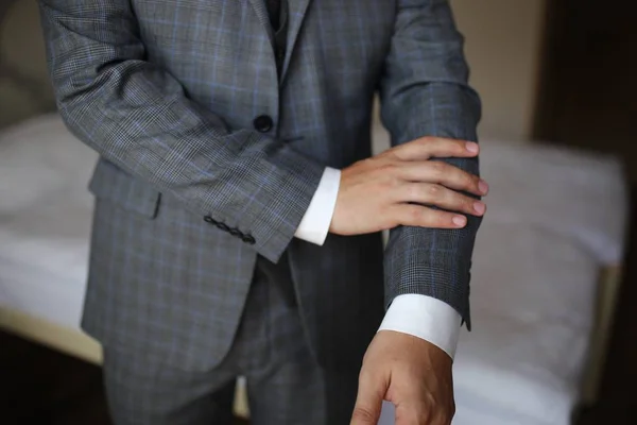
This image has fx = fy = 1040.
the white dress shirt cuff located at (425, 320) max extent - 8.0 cm
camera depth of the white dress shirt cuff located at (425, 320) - 111.6 cm
